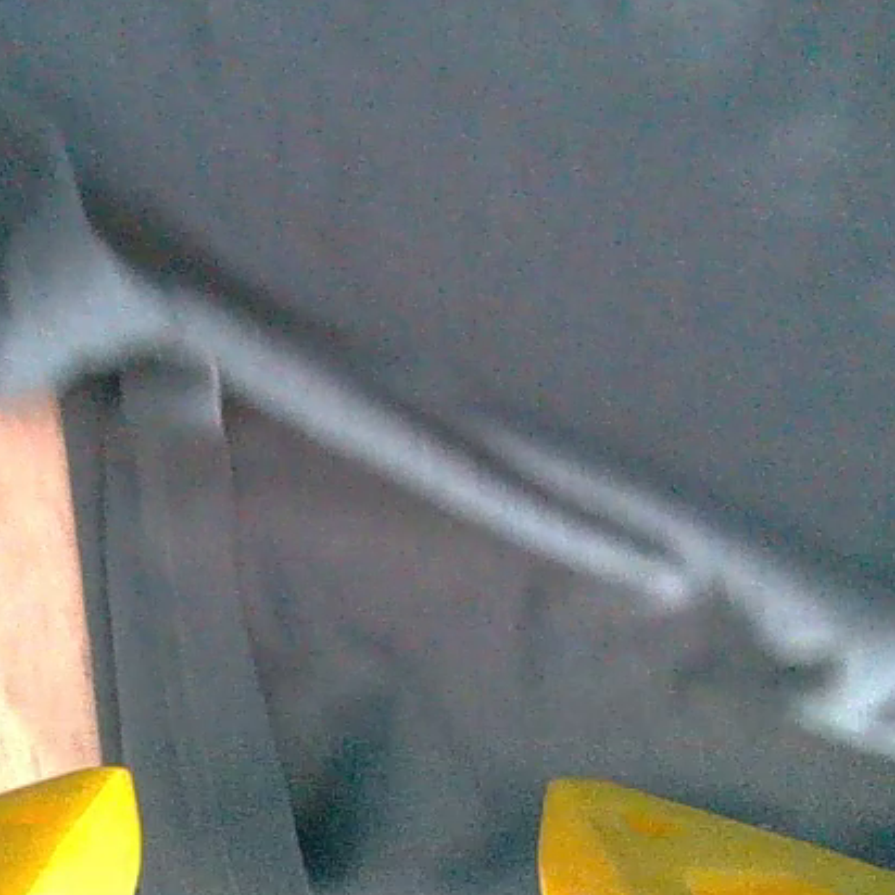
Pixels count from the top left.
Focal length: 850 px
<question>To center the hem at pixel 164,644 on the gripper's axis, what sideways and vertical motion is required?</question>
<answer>left: 4.2 centimeters; down: 4.8 centimeters</answer>
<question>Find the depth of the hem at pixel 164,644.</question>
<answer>20.2 centimeters</answer>
